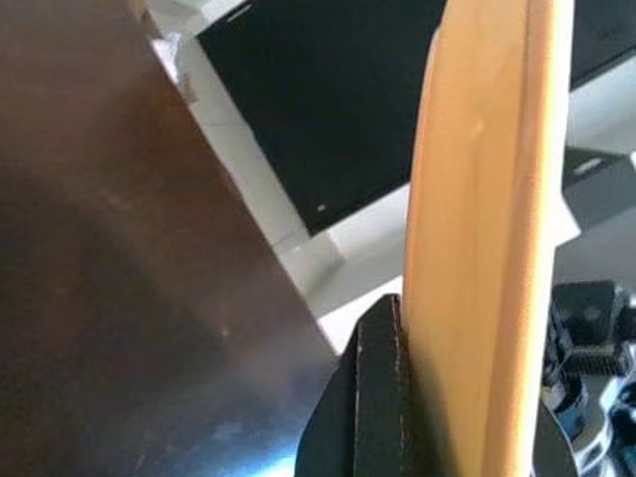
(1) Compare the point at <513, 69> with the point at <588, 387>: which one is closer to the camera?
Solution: the point at <513, 69>
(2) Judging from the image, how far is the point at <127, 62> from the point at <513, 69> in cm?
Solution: 30.4 cm
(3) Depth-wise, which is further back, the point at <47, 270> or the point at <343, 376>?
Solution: the point at <47, 270>
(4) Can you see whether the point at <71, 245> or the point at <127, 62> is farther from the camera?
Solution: the point at <127, 62>
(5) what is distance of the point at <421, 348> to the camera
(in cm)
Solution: 8.1 cm
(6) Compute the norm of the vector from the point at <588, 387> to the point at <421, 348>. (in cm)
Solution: 21.5 cm
